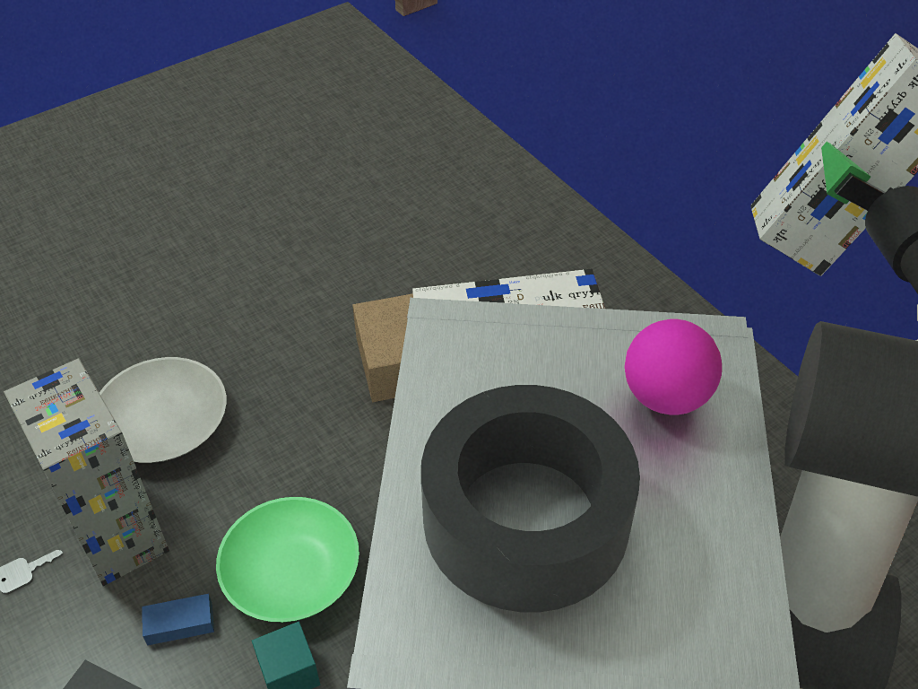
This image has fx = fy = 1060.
<question>The box at (x=864, y=138) is it farther from camera than the ball at (x=673, y=367)? (Y/N)</question>
<answer>Y</answer>
<question>Who's closer to the camera, the bowl at (x=165, y=406) or point (x=489, y=449)?</question>
<answer>Going with point (x=489, y=449).</answer>
<question>In three-dimensional space, how far apart are the ball at (x=673, y=367) and the bowl at (x=165, y=406)?</question>
<answer>About 60.2 cm.</answer>
<question>Say which is more distant from the camera: point (x=217, y=634) or point (x=203, y=25).</question>
<answer>Point (x=203, y=25) is further away.</answer>
<question>Pick the nearer of point (x=679, y=306) and point (x=336, y=131).</question>
<answer>Point (x=679, y=306).</answer>
<question>How far off is point (x=307, y=32) from whoever took this picture?</question>
<answer>About 149.0 cm from the camera.</answer>
<question>Camera-to-point (x=166, y=12) range?</question>
<answer>The depth is 308.9 cm.</answer>
<question>Straight-line distance, the box at (x=864, y=138) to point (x=679, y=306)?</question>
<answer>That's roughly 27.2 cm.</answer>
